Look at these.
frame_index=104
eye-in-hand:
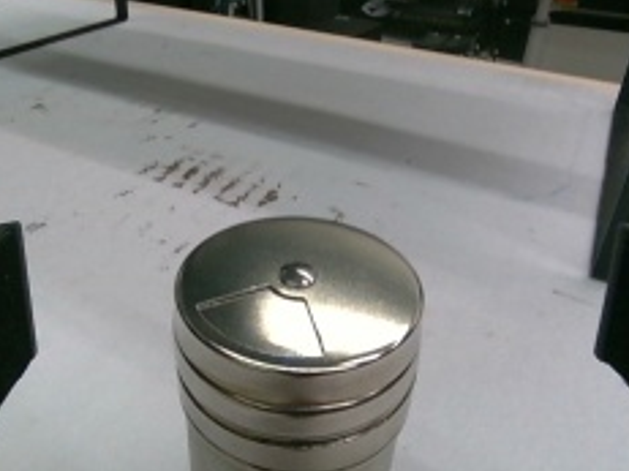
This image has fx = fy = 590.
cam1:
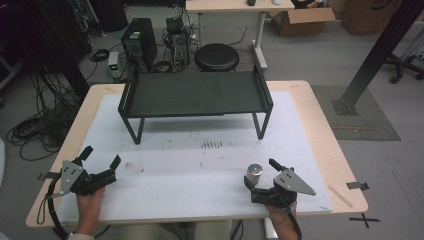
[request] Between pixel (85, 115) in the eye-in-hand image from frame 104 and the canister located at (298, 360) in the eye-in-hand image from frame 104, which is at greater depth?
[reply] pixel (85, 115) in the eye-in-hand image from frame 104
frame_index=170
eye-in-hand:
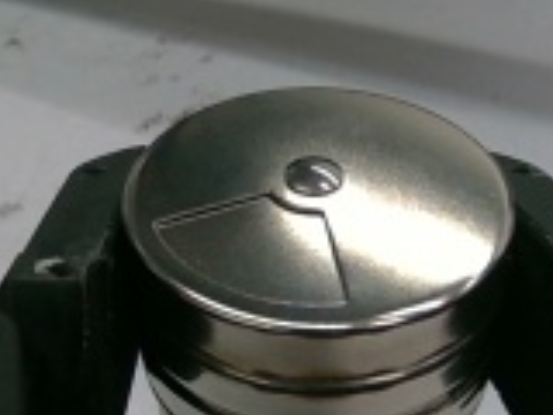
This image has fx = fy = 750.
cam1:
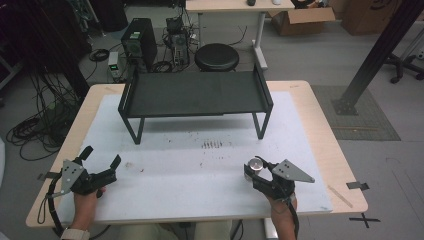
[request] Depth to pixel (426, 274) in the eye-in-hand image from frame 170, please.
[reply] 0.072 meters
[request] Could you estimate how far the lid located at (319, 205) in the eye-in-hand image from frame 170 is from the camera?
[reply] 0.080 meters
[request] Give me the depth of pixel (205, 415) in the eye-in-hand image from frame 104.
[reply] 0.093 meters
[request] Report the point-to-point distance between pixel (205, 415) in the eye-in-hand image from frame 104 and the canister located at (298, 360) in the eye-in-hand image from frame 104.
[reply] 0.020 meters
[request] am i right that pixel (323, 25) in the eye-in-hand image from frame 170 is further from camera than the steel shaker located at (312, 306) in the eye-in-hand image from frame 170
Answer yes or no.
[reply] yes
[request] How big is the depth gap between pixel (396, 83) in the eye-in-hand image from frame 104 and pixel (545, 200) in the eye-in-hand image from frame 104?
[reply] 0.133 meters
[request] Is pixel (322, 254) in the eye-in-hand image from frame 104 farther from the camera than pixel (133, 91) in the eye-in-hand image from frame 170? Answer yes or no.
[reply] no
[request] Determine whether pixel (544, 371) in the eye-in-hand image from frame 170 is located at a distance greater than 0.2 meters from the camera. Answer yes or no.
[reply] no
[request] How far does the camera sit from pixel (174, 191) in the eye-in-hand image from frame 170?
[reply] 0.081 meters
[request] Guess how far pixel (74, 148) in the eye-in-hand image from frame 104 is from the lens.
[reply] 0.306 meters
